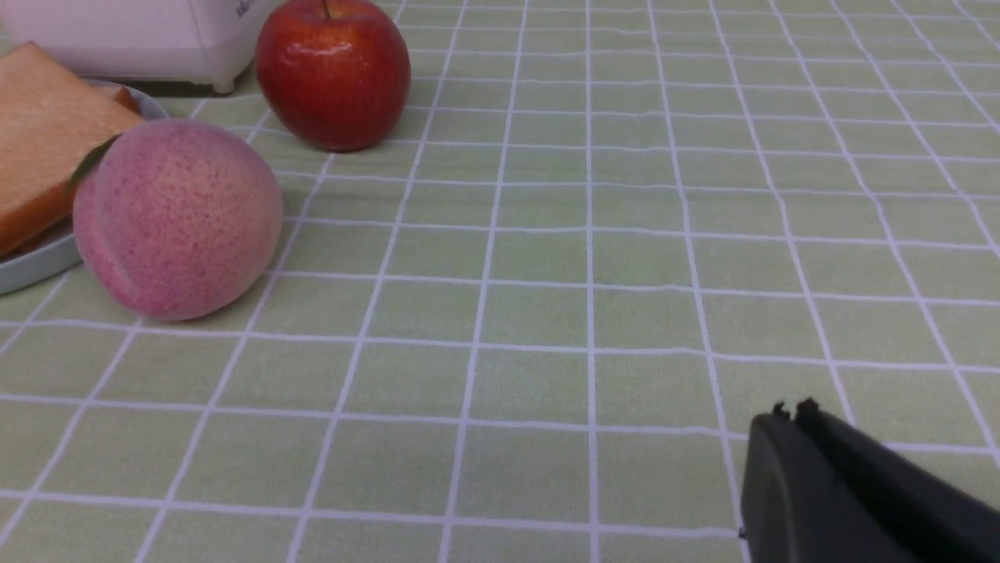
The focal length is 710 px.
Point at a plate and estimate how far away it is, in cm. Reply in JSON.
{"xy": [33, 267], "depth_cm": 31.0}
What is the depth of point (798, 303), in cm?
30.9
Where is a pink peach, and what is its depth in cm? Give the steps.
Position in the image: (178, 212)
Endpoints: (112, 297), (244, 141)
Span in pixels = sqrt((244 - 112)**2 + (297 - 141)**2) = 204 px
Actual span ~ 7.9 cm
Depth = focal length * actual span / span in pixels = 710 * 7.9 / 204 = 27.5 cm
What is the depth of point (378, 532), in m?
0.23
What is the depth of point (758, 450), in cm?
10.0
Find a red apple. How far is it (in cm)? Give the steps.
Position in the image: (331, 63)
Endpoints: (257, 76), (410, 76)
Span in pixels = 410 - 257 = 153 px
Actual span ~ 7.8 cm
Depth = focal length * actual span / span in pixels = 710 * 7.8 / 153 = 36.2 cm
